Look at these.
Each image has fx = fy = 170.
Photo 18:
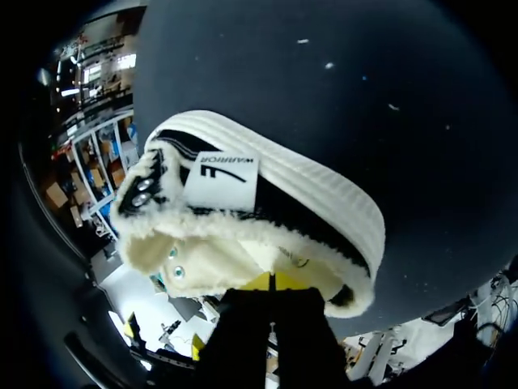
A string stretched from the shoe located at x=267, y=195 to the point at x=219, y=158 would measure 3.4 cm.
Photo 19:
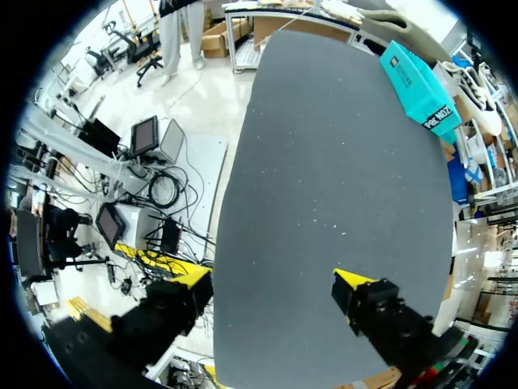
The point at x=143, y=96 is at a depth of 115.4 cm.
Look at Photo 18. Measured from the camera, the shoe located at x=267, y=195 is 8.0 cm away.
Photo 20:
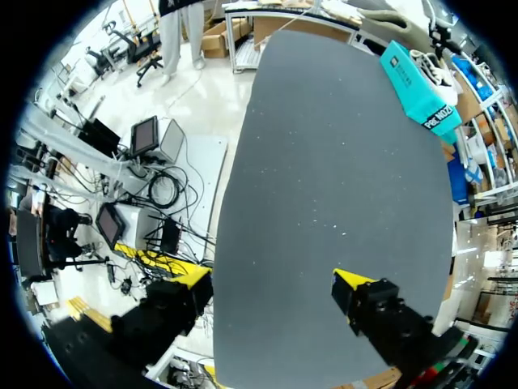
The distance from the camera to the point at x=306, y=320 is 26.1 cm.
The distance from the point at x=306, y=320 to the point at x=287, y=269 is 11.5 cm.
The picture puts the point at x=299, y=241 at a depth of 28.2 cm.
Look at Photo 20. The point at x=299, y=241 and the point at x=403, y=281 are 28.9 cm apart.
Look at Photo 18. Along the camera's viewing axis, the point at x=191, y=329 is 218.4 cm out.
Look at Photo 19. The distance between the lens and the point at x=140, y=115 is 111.4 cm.
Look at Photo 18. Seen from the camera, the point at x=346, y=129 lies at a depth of 7.9 cm.
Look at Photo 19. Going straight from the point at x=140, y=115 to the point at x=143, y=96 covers 34.0 cm.
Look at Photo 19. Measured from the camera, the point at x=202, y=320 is 89.5 cm away.
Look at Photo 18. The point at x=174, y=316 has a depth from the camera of 231.2 cm.
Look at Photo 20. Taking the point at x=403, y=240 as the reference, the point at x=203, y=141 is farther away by 70.6 cm.
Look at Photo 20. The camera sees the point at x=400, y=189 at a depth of 31.2 cm.
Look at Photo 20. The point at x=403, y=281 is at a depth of 28.1 cm.
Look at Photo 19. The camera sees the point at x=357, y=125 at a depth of 32.9 cm.
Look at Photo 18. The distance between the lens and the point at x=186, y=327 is 219.2 cm.
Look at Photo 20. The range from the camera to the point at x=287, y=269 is 27.4 cm.
